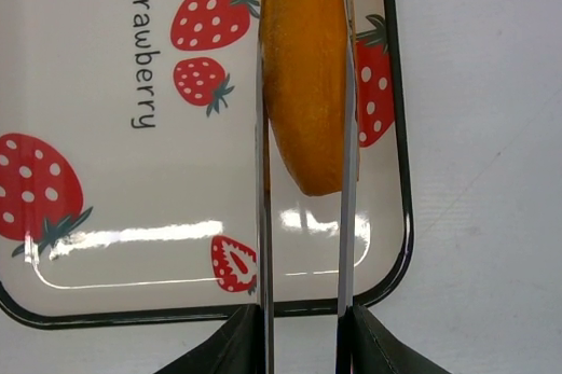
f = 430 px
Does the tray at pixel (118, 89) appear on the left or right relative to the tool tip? Left, judging by the image.
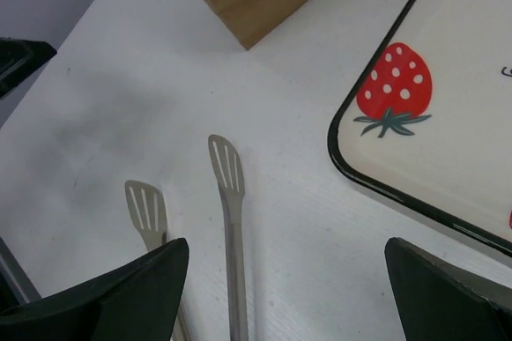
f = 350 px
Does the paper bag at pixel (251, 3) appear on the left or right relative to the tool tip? Left, judging by the image.
